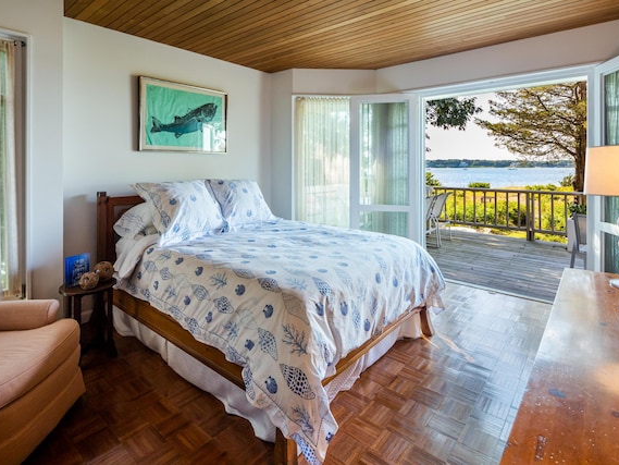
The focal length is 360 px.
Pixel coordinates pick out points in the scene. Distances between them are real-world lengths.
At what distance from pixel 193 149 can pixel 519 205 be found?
19.6 ft

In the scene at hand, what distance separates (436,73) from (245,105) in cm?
212

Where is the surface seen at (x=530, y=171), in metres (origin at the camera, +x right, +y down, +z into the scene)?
(4.58, -1.26, 7.63)

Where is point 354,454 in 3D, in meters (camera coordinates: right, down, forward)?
(0.20, 0.99, 1.62)

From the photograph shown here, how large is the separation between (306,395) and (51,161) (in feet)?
7.78

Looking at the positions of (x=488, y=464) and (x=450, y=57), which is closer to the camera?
(x=488, y=464)

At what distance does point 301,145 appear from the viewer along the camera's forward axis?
434 cm

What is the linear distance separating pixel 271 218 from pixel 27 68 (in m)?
2.12

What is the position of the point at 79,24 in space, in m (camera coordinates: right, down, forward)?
(-1.81, -1.64, 2.81)

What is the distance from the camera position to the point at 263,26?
301cm

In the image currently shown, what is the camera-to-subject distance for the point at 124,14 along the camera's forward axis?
272 centimetres

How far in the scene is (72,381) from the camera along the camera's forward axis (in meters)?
1.80

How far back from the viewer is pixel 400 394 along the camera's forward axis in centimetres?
208

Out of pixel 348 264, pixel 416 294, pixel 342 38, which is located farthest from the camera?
pixel 342 38

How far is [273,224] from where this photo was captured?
11.0 feet

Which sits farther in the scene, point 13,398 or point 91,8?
point 91,8

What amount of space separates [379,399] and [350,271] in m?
0.73

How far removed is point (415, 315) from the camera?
276 centimetres

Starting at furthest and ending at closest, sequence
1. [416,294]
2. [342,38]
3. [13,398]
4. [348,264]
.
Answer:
[342,38], [416,294], [348,264], [13,398]

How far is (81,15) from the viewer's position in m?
2.72

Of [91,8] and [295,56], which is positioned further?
[295,56]

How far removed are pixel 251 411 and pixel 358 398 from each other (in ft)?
2.05

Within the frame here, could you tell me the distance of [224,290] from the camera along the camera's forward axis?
1854 mm
